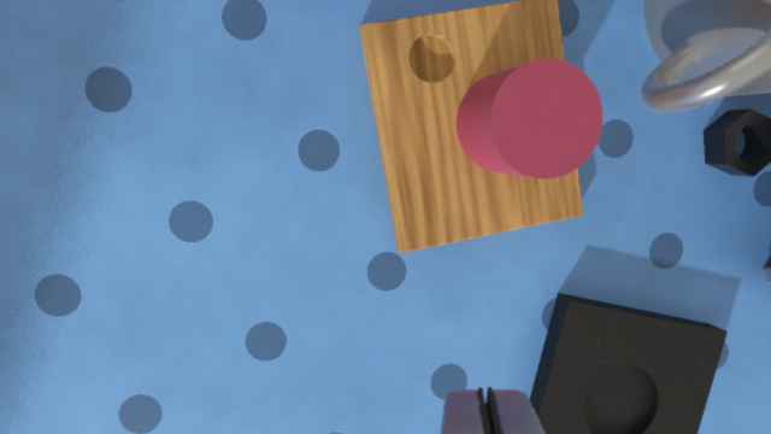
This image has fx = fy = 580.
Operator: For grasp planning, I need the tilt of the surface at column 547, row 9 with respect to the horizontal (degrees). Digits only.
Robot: 0
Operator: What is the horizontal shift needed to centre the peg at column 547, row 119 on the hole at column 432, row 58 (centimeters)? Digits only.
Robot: 3.9
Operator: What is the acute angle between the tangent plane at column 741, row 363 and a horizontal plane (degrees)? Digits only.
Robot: 0
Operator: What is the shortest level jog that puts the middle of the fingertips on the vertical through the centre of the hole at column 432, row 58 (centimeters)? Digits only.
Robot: 9.0
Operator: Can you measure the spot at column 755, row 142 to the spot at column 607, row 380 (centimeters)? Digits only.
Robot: 12.5
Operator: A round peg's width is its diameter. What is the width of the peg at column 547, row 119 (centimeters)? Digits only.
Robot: 4.0
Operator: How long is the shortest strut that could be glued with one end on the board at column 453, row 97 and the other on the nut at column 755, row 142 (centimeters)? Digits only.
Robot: 6.5
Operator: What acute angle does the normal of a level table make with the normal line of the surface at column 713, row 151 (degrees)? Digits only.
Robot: 90
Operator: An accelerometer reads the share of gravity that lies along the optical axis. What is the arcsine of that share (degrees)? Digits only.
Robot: 78
